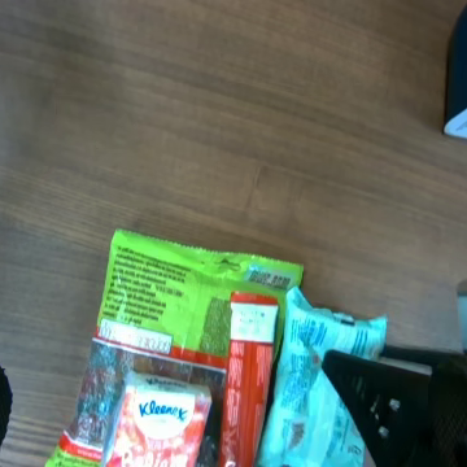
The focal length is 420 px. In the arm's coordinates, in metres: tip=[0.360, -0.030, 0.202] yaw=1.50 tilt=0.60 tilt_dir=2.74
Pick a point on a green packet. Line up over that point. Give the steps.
Green packet: at (173, 280)
Going straight down, the gripper lands at: (158, 315)
Error right in the picture ≈ 0.010 m
Error up in the picture ≈ 0.023 m
Picture right, in the arm's axes = (cos(yaw), sin(yaw)) = (cos(1.50), sin(1.50)) = (0.071, 0.997)
Picture up, in the arm's axes = (-sin(yaw), cos(yaw)) = (-0.997, 0.071)
Move = error right × picture right + error up × picture up = 0.010 × (0.071, 0.997) + 0.023 × (-0.997, 0.071) = (-0.022, 0.012) m
New position = tip + move = (0.360, -0.030) + (-0.022, 0.012) = (0.338, -0.018) m
Distance to move = √((-0.022)² + 0.012²) = 0.025 m
Lined up to begin with (within 0.02 m)? 0.025 ≥ 0.02, so no
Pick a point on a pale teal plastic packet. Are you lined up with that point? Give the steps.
Pale teal plastic packet: at (311, 439)
Going straight down, the gripper lands at: (158, 315)
Error right in the picture ≈ 0.105 m
Error up in the picture ≈ -0.084 m
Picture right, in the arm's axes = (cos(yaw), sin(yaw)) = (cos(1.50), sin(1.50)) = (0.071, 0.997)
Picture up, in the arm's axes = (-sin(yaw), cos(yaw)) = (-0.997, 0.071)
Move = error right × picture right + error up × picture up = 0.105 × (0.071, 0.997) + (-0.084) × (-0.997, 0.071) = (0.091, 0.099) m
New position = tip + move = (0.360, -0.030) + (0.091, 0.099) = (0.451, 0.069) m
Distance to move = √(0.091² + 0.099²) = 0.134 m
Lined up (within 0.02 m)? 0.134 ≥ 0.02, so no
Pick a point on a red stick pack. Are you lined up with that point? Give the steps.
Red stick pack: at (248, 365)
Going straight down, the gripper lands at: (158, 315)
Error right in the picture ≈ 0.060 m
Error up in the picture ≈ -0.033 m
Picture right, in the arm's axes = (cos(yaw), sin(yaw)) = (cos(1.50), sin(1.50)) = (0.071, 0.997)
Picture up, in the arm's axes = (-sin(yaw), cos(yaw)) = (-0.997, 0.071)
Move = error right × picture right + error up × picture up = 0.060 × (0.071, 0.997) + (-0.033) × (-0.997, 0.071) = (0.037, 0.057) m
New position = tip + move = (0.360, -0.030) + (0.037, 0.057) = (0.397, 0.027) m
Distance to move = √(0.037² + 0.057²) = 0.068 m
Lined up (within 0.02 m)? 0.068 ≥ 0.02, so no
